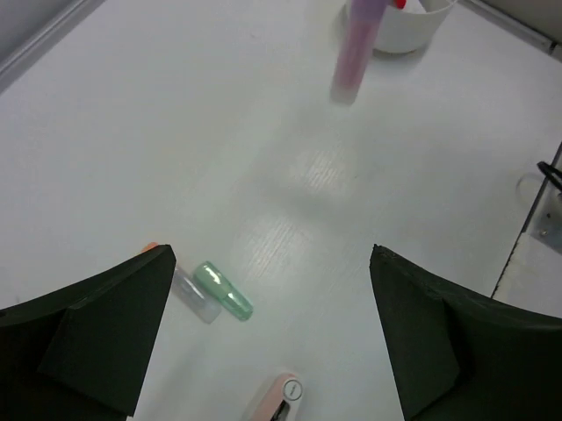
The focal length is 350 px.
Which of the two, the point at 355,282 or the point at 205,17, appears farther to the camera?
the point at 205,17

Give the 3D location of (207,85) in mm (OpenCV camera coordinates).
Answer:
(-111, -181, 495)

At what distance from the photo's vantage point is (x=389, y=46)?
19.92 inches

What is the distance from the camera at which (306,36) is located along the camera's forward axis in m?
0.534

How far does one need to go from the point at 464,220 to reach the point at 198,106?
0.402 m

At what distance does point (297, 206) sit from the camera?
45.6 cm

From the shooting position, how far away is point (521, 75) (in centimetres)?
54.7

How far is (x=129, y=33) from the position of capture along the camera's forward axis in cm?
51.0

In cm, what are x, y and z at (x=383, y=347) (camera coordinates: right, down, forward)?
(12.0, 16.6, 41.6)

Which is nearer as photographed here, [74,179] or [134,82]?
[74,179]

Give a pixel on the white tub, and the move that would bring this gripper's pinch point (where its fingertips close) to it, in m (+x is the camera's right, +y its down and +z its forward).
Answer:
(413, 30), offset (0.186, -0.270, 0.324)

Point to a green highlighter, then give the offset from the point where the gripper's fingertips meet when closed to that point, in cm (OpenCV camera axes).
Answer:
[224, 292], offset (-6.5, 7.9, 26.0)

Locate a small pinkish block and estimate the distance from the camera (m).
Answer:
(278, 399), 0.371 m

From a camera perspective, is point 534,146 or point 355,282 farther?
point 534,146

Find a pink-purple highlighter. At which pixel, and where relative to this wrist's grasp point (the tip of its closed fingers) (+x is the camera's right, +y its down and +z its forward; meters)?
(356, 48), offset (0.062, -0.144, 0.116)

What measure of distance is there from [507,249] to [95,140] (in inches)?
22.66

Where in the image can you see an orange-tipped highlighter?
(150, 246)

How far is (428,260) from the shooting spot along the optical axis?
0.450m

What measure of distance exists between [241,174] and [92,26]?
12.84 inches

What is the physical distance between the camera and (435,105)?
51.8 centimetres

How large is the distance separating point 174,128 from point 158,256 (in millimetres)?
378

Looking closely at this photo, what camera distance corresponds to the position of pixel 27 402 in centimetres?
6.9
